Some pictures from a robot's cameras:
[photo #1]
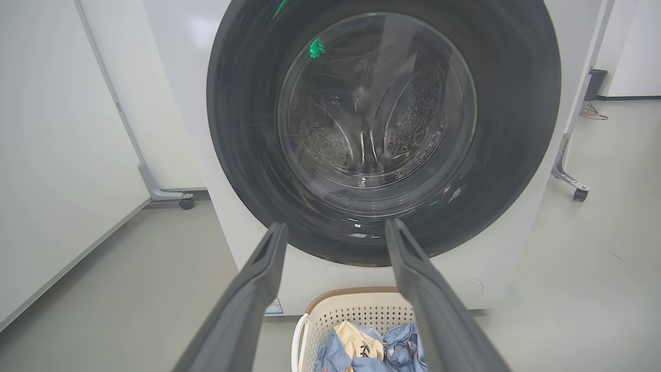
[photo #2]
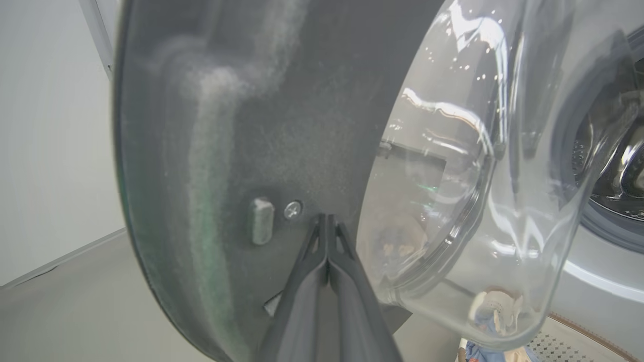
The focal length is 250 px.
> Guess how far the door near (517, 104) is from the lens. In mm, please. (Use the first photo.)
About 314 millimeters.
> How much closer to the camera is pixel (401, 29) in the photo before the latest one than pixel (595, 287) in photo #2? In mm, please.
68 millimeters.
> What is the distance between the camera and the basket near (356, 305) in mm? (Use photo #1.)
About 487 millimeters.
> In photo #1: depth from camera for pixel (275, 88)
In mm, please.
About 337 millimeters.
